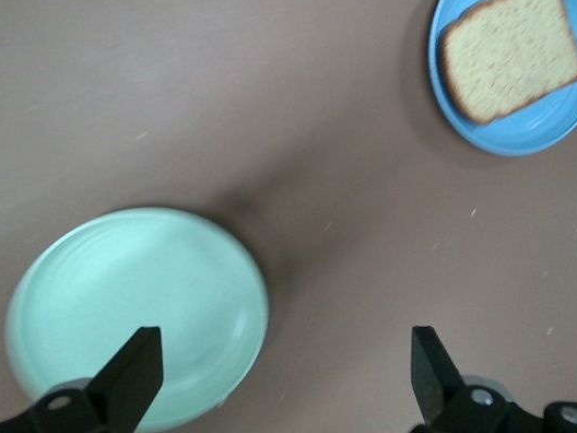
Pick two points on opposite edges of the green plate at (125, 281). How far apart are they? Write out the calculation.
True size ≈ 20.4 cm
Opposite edges: (21, 279), (259, 351)
Size in the image = sqrt((259 - 21)^2 + (351 - 279)^2) = 249 px
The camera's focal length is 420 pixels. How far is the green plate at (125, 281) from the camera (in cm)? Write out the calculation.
Distance = focal length * true size / size in the image = 420 * 20.4 / 249 = 34.4 cm
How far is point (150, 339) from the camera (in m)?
0.139
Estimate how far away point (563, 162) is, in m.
0.462
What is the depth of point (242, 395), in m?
0.414
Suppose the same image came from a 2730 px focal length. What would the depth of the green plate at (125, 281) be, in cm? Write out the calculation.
Distance = focal length * true size / size in the image = 2730 * 20.4 / 249 = 223.7 cm
